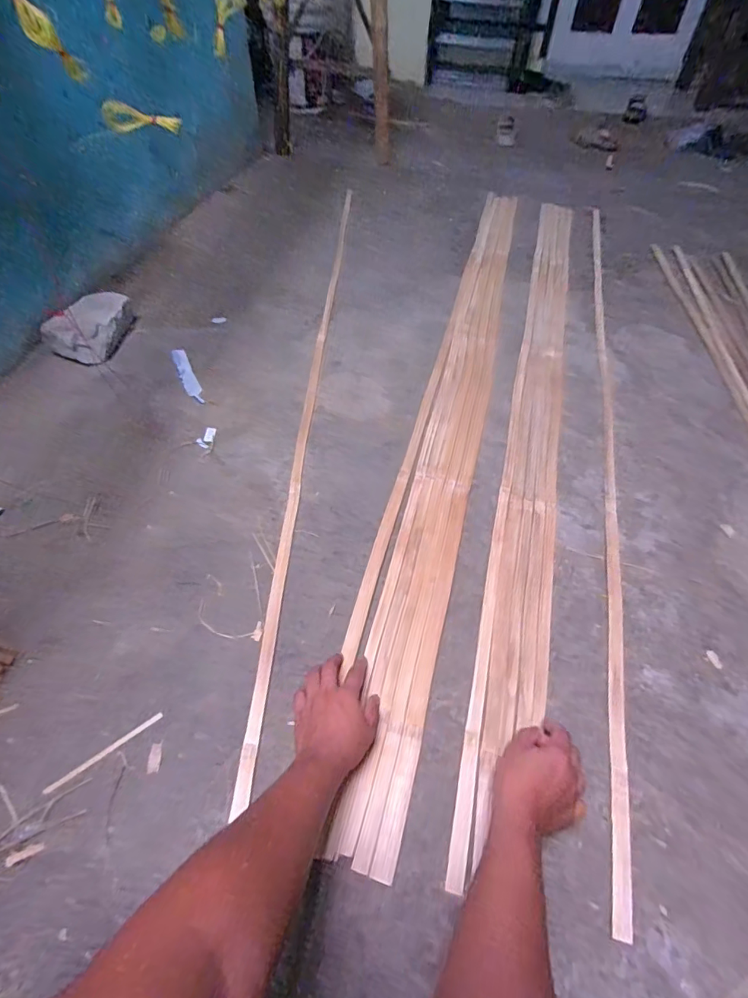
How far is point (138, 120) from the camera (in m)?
0.633
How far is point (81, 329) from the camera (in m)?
1.080
